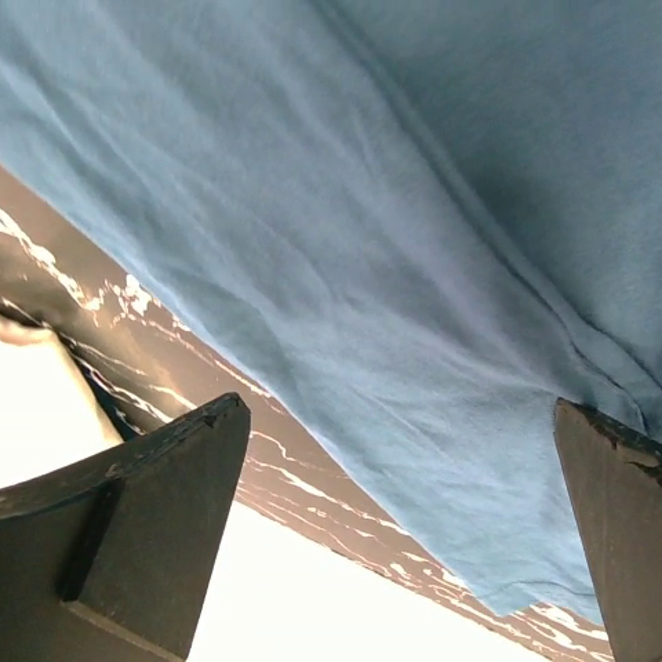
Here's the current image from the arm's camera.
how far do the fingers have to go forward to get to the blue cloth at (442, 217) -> 12 millimeters forward.
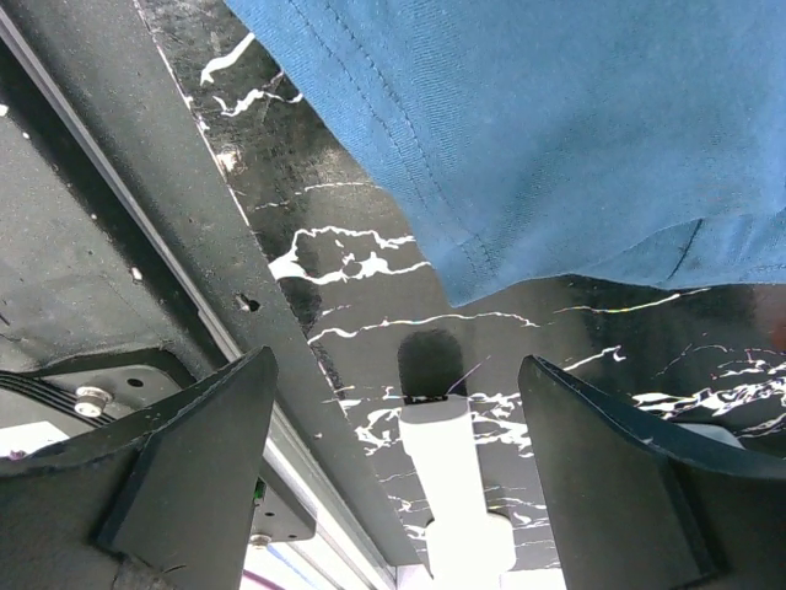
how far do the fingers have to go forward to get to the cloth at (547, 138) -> 26 millimeters forward.
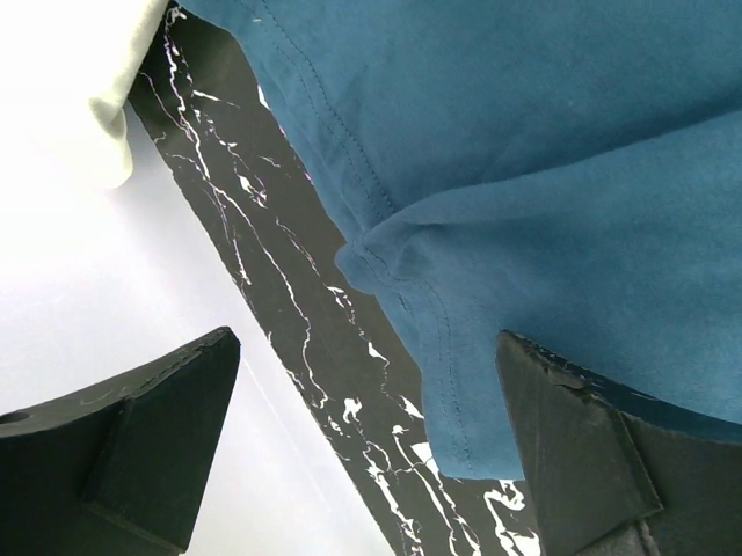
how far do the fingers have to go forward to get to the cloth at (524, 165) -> 40 millimeters forward.
